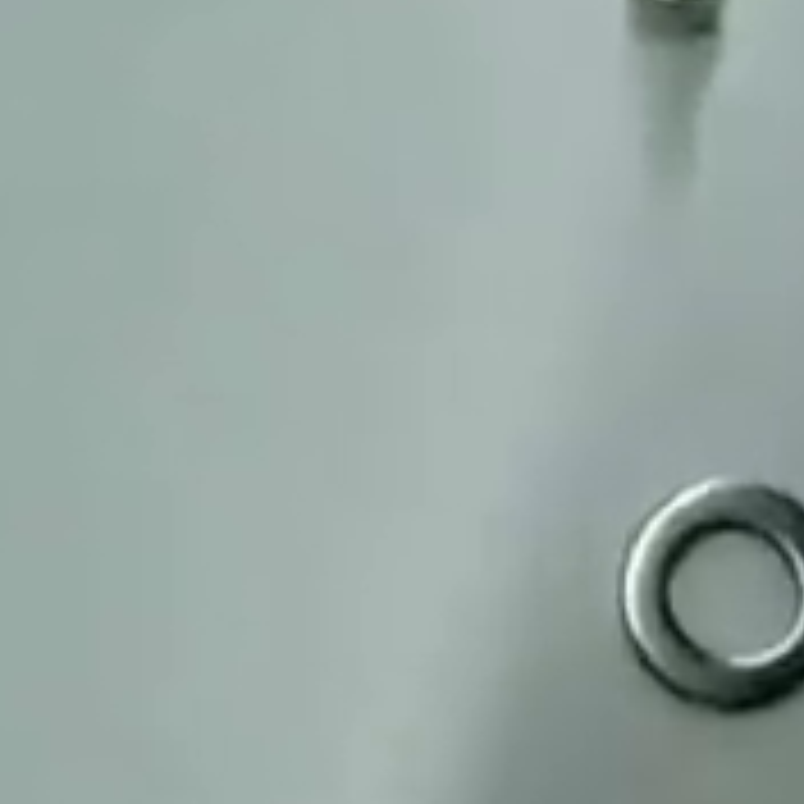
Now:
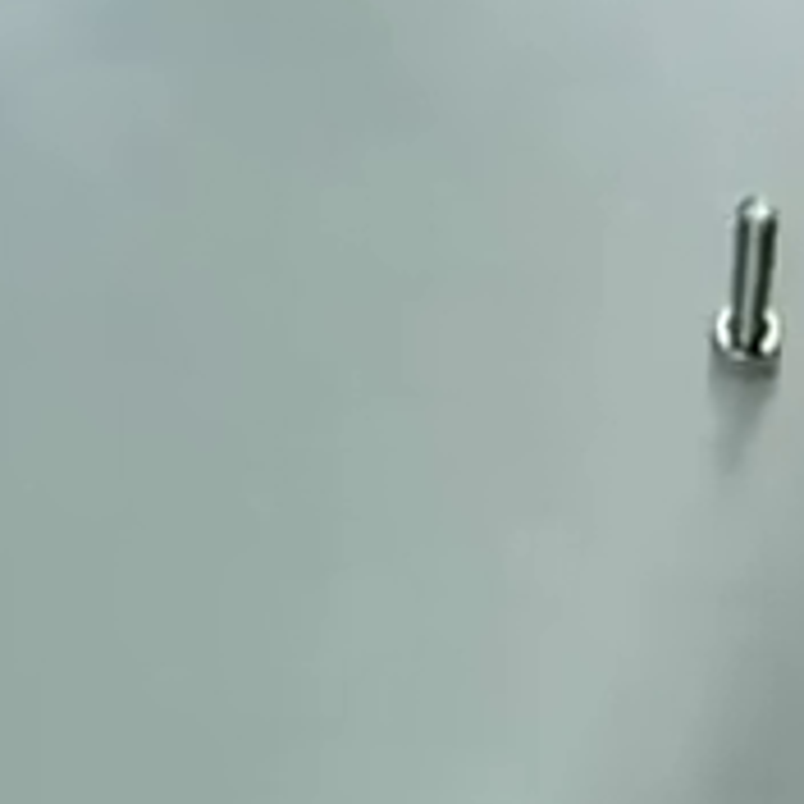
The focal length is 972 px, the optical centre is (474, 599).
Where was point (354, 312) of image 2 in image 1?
[154, 20]
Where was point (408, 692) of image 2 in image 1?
[251, 486]
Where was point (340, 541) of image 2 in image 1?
[145, 297]
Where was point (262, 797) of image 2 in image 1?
[71, 660]
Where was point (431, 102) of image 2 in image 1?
out of view
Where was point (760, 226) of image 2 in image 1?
out of view
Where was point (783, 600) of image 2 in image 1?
[768, 313]
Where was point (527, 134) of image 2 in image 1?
out of view
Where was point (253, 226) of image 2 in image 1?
out of view
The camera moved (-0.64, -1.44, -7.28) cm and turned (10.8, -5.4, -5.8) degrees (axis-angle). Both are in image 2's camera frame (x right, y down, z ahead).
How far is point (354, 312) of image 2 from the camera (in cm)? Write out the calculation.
Same point in image 1: (154, 20)
Lens distortion: too large to triangulate
Depth ≈ 29.1 cm
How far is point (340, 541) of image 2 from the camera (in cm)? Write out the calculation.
Same point in image 1: (145, 297)
Lens distortion: too large to triangulate
Depth ≈ 26.5 cm
